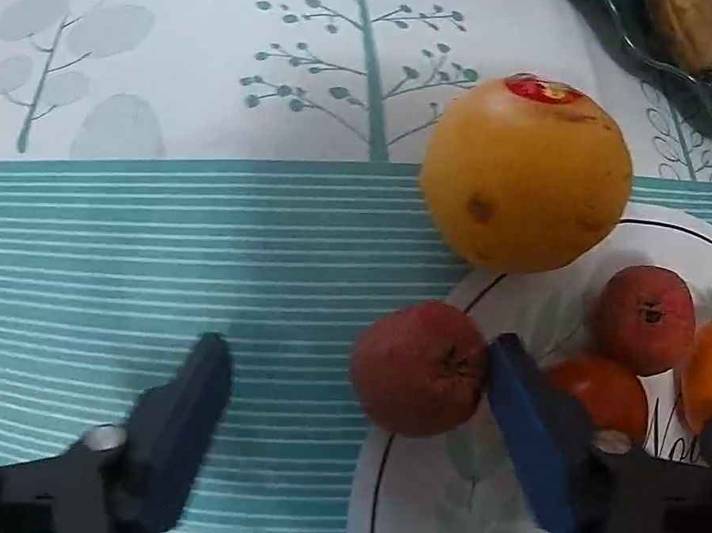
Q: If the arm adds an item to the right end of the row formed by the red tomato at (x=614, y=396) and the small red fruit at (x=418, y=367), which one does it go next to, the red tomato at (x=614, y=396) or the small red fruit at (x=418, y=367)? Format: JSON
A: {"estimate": "the red tomato"}
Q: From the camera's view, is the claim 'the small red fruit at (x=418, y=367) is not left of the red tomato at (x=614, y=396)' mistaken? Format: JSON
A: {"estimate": "yes"}
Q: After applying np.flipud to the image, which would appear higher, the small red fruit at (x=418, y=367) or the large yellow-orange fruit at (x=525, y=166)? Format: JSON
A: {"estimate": "the small red fruit"}
